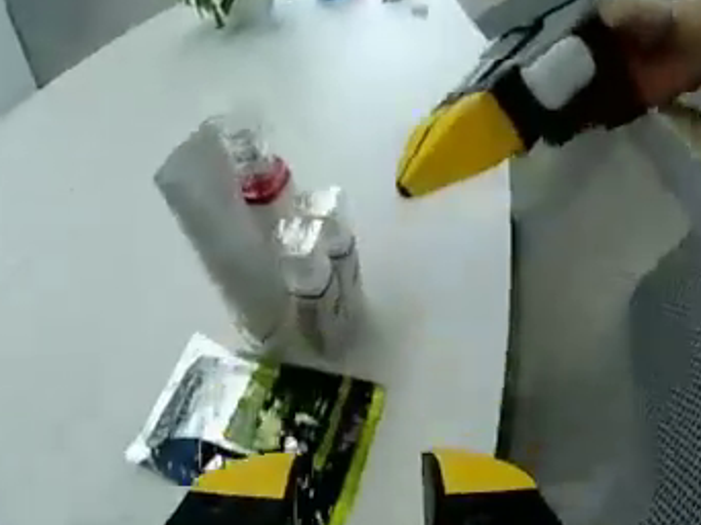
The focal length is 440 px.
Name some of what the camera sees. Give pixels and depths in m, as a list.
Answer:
- white tube [212, 220]: 0.211 m
- red-collared bottle [259, 175]: 0.254 m
- flat sachet [269, 417]: 0.281 m

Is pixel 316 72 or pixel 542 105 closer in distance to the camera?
pixel 542 105

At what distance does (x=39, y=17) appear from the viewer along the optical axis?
2369mm

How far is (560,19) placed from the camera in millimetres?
157

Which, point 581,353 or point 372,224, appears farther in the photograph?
point 372,224

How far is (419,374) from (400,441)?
0.05 metres

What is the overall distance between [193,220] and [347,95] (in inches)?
18.51

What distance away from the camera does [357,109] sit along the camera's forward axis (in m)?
0.57

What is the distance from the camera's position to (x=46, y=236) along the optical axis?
0.45 meters

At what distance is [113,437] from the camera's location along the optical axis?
0.28 m

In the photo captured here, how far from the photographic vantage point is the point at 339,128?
54.0cm

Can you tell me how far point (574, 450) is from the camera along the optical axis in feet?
0.81

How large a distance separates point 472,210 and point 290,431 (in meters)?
0.27

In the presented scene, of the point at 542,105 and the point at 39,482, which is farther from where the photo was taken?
the point at 39,482

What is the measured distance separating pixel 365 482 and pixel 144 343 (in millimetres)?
214

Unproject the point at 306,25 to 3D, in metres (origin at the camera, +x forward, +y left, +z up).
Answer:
(0.898, 0.099, 0.549)

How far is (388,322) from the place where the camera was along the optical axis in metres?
0.33

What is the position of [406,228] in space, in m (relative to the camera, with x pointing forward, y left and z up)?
(0.402, -0.053, 0.031)
